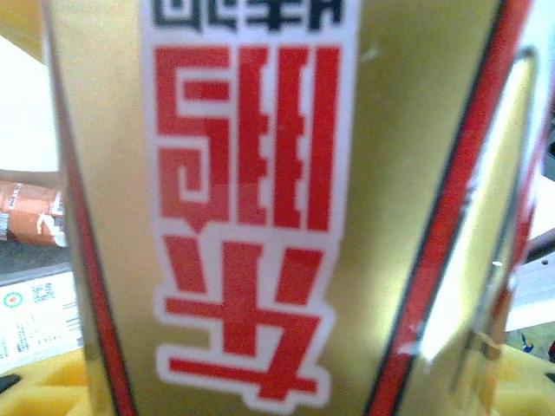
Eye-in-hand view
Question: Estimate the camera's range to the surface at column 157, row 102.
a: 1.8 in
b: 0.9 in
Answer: a

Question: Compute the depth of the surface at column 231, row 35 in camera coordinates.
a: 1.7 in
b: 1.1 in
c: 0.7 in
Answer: a

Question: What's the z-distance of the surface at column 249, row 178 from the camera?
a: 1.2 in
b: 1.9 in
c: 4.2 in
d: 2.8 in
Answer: b

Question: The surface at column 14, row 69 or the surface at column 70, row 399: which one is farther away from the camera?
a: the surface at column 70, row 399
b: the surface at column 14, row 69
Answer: b

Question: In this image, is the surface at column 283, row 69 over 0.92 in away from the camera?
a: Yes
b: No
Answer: a

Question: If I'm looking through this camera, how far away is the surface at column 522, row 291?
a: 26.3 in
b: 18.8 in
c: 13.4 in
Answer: c

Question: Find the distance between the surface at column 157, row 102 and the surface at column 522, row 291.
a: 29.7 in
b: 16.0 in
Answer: b

